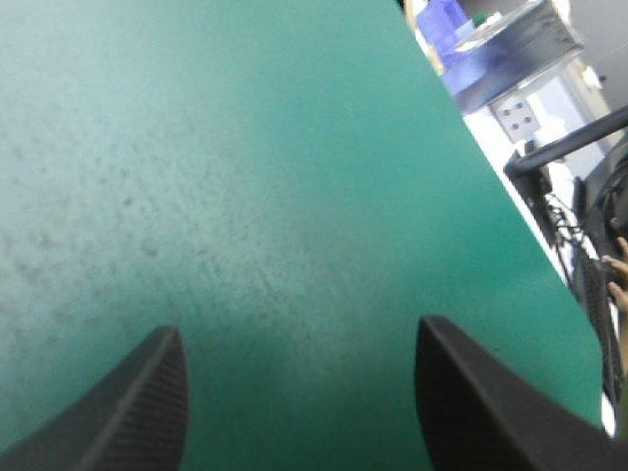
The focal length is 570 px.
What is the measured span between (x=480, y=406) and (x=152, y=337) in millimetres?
60

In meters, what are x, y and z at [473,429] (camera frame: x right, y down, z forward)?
(0.024, 0.029, 0.089)

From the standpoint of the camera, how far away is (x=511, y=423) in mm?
79

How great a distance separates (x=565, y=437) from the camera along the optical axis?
76 mm

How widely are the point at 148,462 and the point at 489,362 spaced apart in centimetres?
5.9

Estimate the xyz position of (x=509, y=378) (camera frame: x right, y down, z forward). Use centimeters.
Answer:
(3.1, 2.3, 9.2)

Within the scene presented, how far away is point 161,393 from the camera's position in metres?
0.099

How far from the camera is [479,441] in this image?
0.087 metres

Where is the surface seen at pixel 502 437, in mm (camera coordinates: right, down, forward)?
(25, 27, 78)

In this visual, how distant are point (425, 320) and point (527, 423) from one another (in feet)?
0.126

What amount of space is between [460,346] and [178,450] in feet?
0.186

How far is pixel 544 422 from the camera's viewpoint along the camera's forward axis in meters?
0.079

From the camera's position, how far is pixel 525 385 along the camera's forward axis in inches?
3.56

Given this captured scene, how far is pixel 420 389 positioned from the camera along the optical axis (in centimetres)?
11.7

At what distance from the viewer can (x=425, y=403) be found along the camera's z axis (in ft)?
0.373

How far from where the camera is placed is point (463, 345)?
0.339 ft
